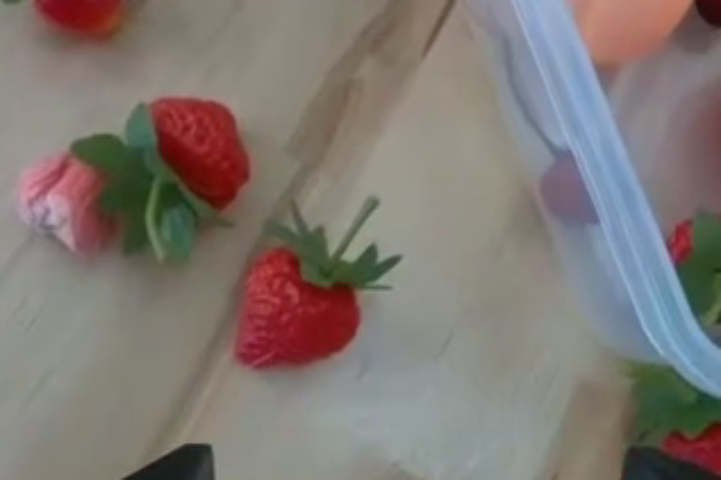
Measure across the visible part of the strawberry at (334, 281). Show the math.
Actual span ≈ 3.7 cm
Edge pixels: (245, 295), (384, 274)
Span in the image = √((384 - 245)² + (295 - 274)²) = 141 px
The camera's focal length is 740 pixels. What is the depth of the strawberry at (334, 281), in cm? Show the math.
Distance = focal length · actual span / span in the image = 740 · 3.7 / 141 = 19.4 cm
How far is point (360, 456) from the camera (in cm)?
21.1
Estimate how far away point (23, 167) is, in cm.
20.6
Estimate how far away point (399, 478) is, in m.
0.212
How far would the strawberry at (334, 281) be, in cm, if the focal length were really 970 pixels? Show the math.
Distance = focal length · actual span / span in the image = 970 · 3.7 / 141 = 25.5 cm
